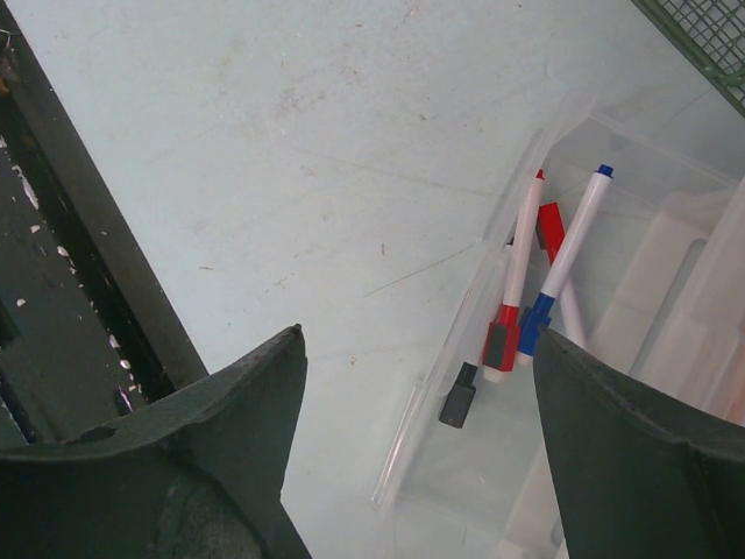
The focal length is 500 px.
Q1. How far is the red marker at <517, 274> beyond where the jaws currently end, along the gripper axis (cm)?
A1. Still 8.5 cm.

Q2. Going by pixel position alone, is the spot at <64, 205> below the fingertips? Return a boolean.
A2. False.

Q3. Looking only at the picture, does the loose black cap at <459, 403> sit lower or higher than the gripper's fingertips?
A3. In the picture, the loose black cap at <459, 403> appears lower than the gripper's fingertips.

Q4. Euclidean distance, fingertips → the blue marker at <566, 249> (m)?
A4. Around 0.134 m, I'd say.

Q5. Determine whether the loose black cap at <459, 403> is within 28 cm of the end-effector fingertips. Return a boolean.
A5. true

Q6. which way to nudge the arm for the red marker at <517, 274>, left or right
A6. Right, that's it.

